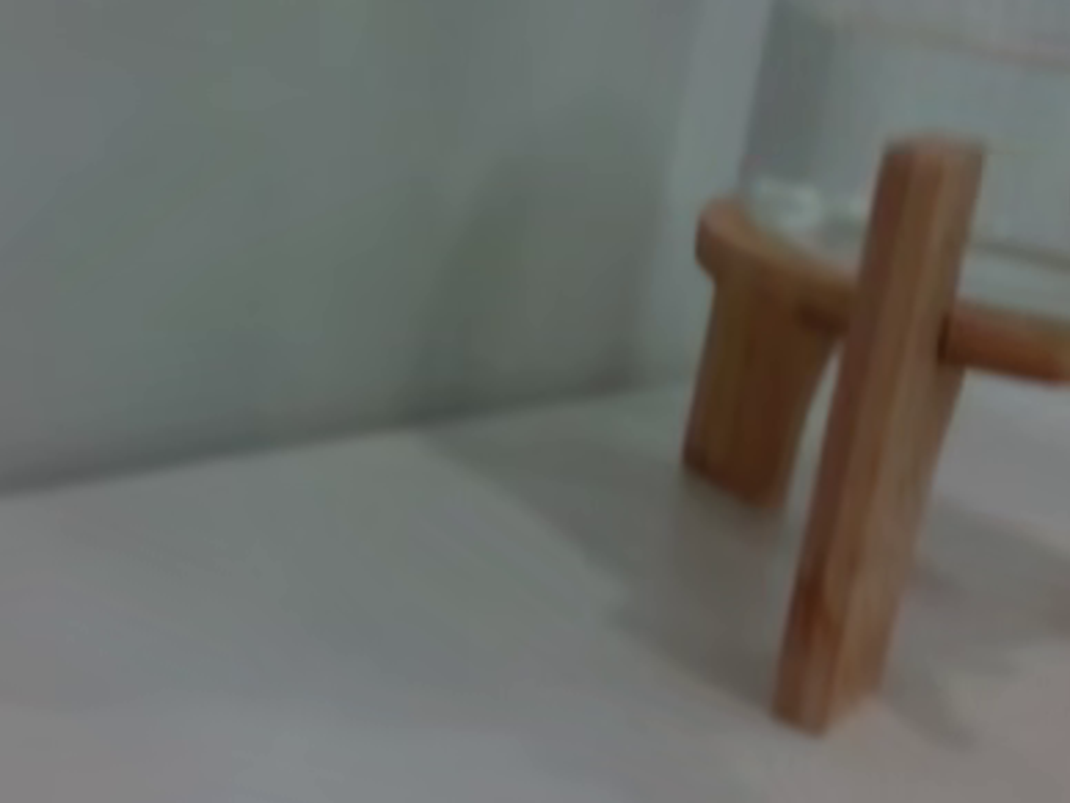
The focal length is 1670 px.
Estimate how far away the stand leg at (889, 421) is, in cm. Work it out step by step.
Real span ≈ 14.1 cm
Edges: (826, 728), (948, 142)
Span in the image = √((948 - 826)² + (728 - 142)²) = 599 px
Distance from the camera = focal length × real span / span in the image = 1670 × 14.1 / 599 = 39.3 cm
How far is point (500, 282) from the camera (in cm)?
57.4
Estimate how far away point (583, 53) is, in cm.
56.0
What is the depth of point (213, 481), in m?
0.495
